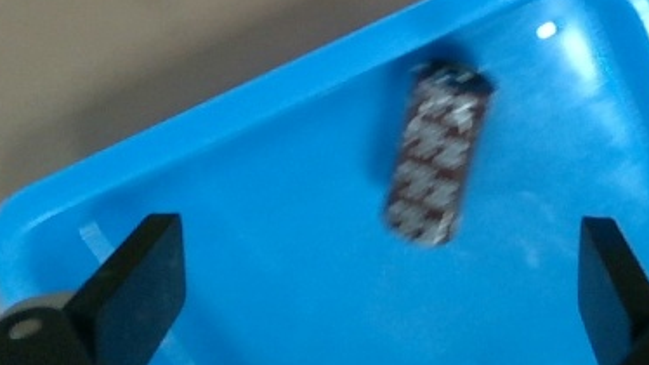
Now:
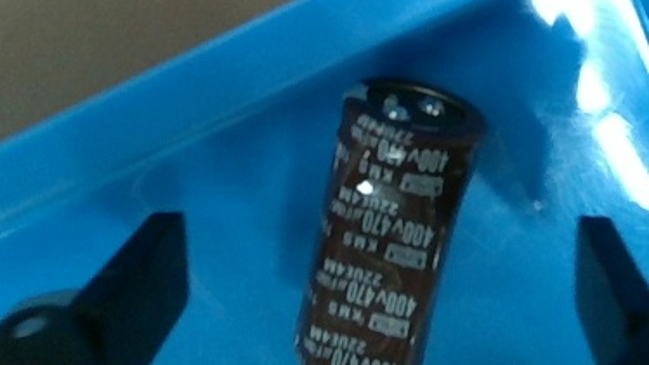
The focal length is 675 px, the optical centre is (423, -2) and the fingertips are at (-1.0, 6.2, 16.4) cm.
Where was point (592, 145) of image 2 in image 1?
[565, 102]
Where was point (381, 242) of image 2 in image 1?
[432, 153]
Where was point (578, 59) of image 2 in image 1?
[555, 49]
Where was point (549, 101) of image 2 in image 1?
[537, 73]
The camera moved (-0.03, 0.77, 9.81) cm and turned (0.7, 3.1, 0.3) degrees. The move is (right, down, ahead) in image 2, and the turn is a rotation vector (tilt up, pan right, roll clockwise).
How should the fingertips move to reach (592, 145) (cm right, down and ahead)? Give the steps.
Match in image 1: (565, 102)
Lens distortion: small
Without the rotation = (565, 102) rotated by (-0.7, -3.1, -0.3) degrees = (528, 109)
Shift in x = 528 - 592 = -64 px
Pixels from centre = 528 - 423 = 105 px
Depth = (focal length * move right - pixels from centre * move ahead) / shift = (675 * (-0.03) - 105 * 9.81) / (-64) = (-20.25 - 1030.05) / (-64) = -1050.3 / (-64) = 16.4 cm
Right of the camera = (x - centre x) * depth / focal length = (592 - 423) * 16.4 / 675 = 4.1 cm
Down from the camera = (y - centre y) * depth / focal length = (145 - (-2)) * 16.4 / 675 = 3.6 cm
Offset = (right, down, depth) - fingertips = (4.1, 3.6, 16.4) - (-1.0, 6.2, 16.4) = (5.1, -2.6, 0.0) cm
Between the fingers? no
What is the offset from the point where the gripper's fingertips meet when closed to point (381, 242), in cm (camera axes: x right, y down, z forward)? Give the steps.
Match in image 1: (432, 153)
Lens distortion: small
Without the rotation = (432, 153) rotated by (-0.7, -3.1, -0.3) degrees = (396, 162)
Shift in y = 162 - 242 = -80 px
Pixels from centre = 162 - (-2) = 164 px
Depth = (focal length * move down - pixels from centre * move ahead) / shift = (675 * 0.77 - 164 * 9.81) / (-80) = (519.75 - 1608.84) / (-80) = -1089.09 / (-80) = 13.6 cm
Right of the camera = (x - centre x) * depth / focal length = (381 - 423) * 13.6 / 675 = -0.8 cm
Down from the camera = (y - centre y) * depth / focal length = (242 - (-2)) * 13.6 / 675 = 4.9 cm
Offset = (right, down, depth) - fingertips = (-0.8, 4.9, 13.6) - (-1.0, 6.2, 16.4) = (0.2, -1.3, -2.8) cm
Between the fingers? maybe
